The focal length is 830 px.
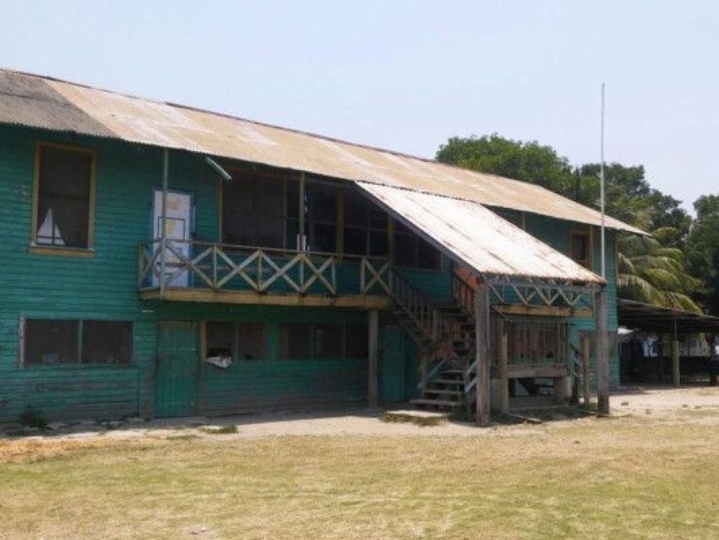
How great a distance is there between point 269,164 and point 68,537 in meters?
10.9

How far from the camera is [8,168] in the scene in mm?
14827

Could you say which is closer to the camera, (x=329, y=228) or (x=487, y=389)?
(x=487, y=389)

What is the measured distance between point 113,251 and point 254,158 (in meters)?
3.37

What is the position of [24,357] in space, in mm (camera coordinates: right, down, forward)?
(-6019, 1565, 14777)

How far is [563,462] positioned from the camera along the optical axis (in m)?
10.6

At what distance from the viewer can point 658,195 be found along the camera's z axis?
57984 mm

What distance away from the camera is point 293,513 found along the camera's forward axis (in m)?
7.60

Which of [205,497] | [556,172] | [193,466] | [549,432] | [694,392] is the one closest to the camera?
[205,497]

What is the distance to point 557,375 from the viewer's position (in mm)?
19050

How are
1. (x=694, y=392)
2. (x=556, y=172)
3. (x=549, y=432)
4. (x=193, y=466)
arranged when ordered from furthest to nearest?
(x=556, y=172), (x=694, y=392), (x=549, y=432), (x=193, y=466)

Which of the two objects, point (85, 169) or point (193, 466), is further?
point (85, 169)

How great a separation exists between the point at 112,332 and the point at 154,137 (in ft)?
12.7

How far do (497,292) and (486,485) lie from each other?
494 inches

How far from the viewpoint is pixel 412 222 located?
16.8 m

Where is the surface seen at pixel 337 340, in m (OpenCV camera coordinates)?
(-0.52, 1.71, 19.93)

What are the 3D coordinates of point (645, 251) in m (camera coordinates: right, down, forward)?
(14.03, -0.89, 40.73)

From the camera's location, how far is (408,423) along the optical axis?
15.9m

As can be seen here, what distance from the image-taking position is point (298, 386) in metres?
18.9

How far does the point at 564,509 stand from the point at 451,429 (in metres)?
7.31

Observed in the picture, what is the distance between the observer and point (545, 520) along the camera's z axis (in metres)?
7.26

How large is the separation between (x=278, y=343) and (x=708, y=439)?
30.1 feet

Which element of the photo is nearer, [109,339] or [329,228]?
[109,339]
